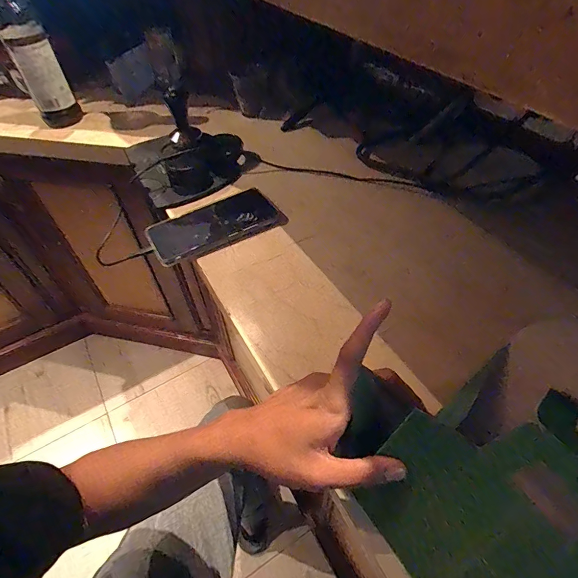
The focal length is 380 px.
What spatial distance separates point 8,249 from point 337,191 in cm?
101.3

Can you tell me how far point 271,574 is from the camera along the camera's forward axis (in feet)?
2.974

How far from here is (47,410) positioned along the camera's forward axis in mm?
1225

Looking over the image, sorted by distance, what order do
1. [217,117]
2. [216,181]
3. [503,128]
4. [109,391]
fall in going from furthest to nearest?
1. [109,391]
2. [217,117]
3. [216,181]
4. [503,128]

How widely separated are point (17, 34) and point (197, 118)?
12.06 inches

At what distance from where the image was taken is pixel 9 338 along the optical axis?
48.91 inches

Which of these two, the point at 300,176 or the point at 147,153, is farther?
the point at 147,153

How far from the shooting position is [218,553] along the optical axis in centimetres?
51.7

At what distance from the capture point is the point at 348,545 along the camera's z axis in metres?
0.918

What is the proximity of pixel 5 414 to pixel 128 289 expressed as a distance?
0.571 m

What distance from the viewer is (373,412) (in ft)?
0.965

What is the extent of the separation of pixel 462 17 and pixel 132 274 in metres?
1.041

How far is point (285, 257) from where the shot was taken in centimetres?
47.7

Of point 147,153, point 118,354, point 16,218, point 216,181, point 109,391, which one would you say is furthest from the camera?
point 118,354

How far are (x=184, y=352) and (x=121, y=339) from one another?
0.227m

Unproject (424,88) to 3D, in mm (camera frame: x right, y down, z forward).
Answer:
(243, -358, 676)

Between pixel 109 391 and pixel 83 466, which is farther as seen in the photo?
pixel 109 391

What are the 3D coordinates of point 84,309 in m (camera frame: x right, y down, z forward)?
(-0.685, 0.070, 1.267)

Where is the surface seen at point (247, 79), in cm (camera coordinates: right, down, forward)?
(-7.7, -38.4, 69.3)

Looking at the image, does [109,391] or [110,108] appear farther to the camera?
[109,391]

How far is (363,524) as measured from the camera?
0.926 meters

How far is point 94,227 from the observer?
1.034 meters

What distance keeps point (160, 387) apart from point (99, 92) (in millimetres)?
862
